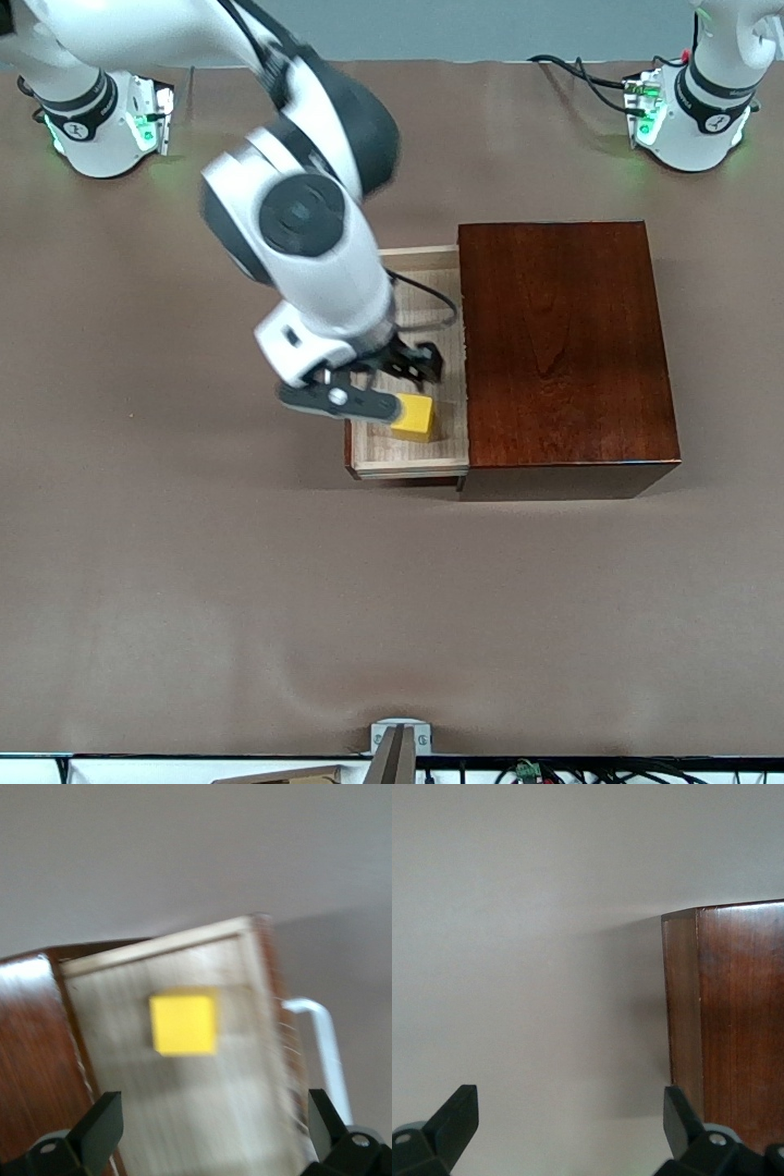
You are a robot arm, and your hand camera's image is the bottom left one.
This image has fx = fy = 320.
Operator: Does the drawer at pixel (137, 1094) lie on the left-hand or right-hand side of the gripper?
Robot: With respect to the fingers, the drawer at pixel (137, 1094) is located on the left.
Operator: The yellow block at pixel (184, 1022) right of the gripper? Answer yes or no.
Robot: No.
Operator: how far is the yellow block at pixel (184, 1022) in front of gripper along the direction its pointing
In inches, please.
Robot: The yellow block at pixel (184, 1022) lies ahead of the gripper tips, along the gripper axis, by 2.5 in.
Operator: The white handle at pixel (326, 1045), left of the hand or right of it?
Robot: With the gripper as reference, the white handle at pixel (326, 1045) sits to the right.
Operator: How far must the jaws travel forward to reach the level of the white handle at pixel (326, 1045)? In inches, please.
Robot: Along the tool axis, the white handle at pixel (326, 1045) sits beyond the tool tip by 4.7 in.
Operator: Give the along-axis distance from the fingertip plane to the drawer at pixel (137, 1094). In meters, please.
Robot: The axial distance from the jaws to the drawer at pixel (137, 1094) is 0.108 m.
